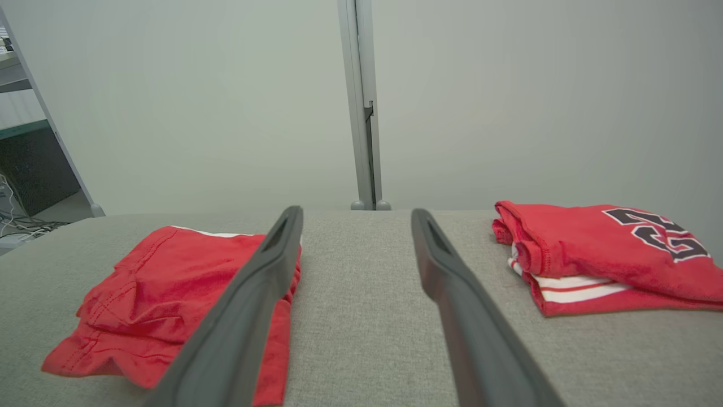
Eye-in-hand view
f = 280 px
What depth would a depth sensor at the camera report for the jersey located at (593, 249)? [metres] Roughly is fine.
Answer: about 0.26 m
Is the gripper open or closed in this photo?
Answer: It is open.
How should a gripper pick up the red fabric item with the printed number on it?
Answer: Pinch a folded edge gently and lift slowly so the fabric doesn't snag or unfold.
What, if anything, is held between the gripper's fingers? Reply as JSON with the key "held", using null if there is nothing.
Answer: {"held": null}
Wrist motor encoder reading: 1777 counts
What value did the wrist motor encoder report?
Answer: 1777 counts
Need depth of the garment located at (170, 288) from the camera. [metres] Roughly is fine.
Answer: about 0.23 m
Estimate the real-world distance between the garment located at (170, 288) and the jersey located at (593, 249). [metres] Roughly is fine.
Answer: about 0.38 m
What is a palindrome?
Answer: A palindrome is a word or phrase that reads the same forwards and backwards, such as "level".
